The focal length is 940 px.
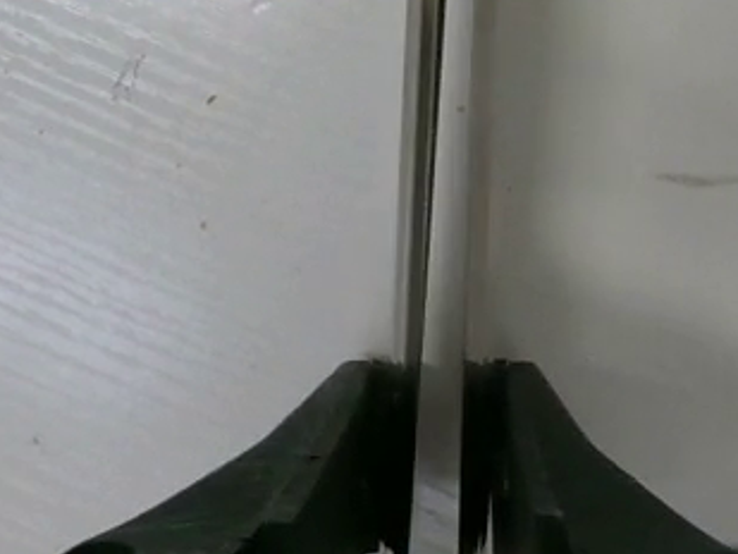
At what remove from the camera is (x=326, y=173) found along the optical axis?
0.143m

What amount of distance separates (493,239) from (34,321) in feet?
0.243

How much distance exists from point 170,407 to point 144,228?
3.0 cm

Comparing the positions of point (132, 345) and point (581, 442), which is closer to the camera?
point (581, 442)

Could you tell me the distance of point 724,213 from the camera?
13.8 cm

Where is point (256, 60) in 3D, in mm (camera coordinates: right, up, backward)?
(-16, 32, -139)

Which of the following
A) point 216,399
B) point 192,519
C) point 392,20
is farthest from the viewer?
point 216,399

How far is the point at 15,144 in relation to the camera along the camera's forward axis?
0.147 metres

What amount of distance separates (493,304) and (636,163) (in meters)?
0.031

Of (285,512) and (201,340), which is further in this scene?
(201,340)

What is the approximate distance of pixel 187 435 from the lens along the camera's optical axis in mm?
159

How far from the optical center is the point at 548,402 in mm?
122

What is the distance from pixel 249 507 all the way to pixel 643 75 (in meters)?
0.084

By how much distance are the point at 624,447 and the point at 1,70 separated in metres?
0.113

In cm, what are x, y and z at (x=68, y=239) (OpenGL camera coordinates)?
(-4.6, 0.6, -15.1)

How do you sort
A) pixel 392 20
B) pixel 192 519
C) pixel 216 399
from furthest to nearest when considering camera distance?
1. pixel 216 399
2. pixel 392 20
3. pixel 192 519

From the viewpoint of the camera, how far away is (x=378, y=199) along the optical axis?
0.470 feet

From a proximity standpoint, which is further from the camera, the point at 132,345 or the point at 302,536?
the point at 132,345

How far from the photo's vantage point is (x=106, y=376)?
6.18 inches

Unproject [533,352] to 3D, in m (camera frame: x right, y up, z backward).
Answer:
(0.026, -0.012, -0.148)

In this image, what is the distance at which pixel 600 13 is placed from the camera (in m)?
0.132

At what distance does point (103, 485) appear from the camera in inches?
6.42
